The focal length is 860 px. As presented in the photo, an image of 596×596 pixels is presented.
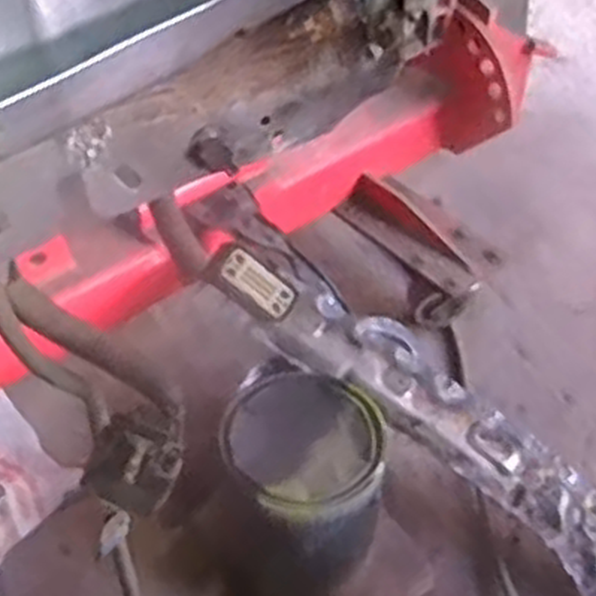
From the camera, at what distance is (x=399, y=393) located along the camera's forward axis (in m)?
0.966

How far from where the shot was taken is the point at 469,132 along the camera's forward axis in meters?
1.304

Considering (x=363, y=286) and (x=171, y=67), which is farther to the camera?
(x=363, y=286)

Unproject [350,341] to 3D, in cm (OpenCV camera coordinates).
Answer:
(5.7, 5.0, 97.9)

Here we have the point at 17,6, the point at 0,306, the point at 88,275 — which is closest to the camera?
the point at 17,6

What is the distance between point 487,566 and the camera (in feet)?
3.157

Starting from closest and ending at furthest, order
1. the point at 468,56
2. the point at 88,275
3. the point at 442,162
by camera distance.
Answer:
the point at 88,275
the point at 468,56
the point at 442,162

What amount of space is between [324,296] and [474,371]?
0.275 meters

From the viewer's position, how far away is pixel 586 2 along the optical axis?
6.112 ft

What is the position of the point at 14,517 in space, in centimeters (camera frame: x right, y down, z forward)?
(-32.3, 25.0, 93.9)

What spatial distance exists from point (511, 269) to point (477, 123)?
0.724ft

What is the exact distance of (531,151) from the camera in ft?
4.902

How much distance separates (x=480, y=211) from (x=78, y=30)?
1118mm

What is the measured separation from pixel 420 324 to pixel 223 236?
13.37 inches

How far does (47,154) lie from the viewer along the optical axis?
32.0cm

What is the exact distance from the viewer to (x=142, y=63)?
27.7 cm

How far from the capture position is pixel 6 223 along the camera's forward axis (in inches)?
12.72

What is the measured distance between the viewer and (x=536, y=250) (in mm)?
1337

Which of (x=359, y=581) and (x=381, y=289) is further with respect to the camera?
(x=381, y=289)

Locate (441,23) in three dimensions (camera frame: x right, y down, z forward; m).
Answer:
(0.192, -0.375, 1.218)

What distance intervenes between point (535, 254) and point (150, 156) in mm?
1069

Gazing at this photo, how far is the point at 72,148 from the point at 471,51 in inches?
39.18

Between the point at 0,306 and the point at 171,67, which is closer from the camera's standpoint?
the point at 171,67
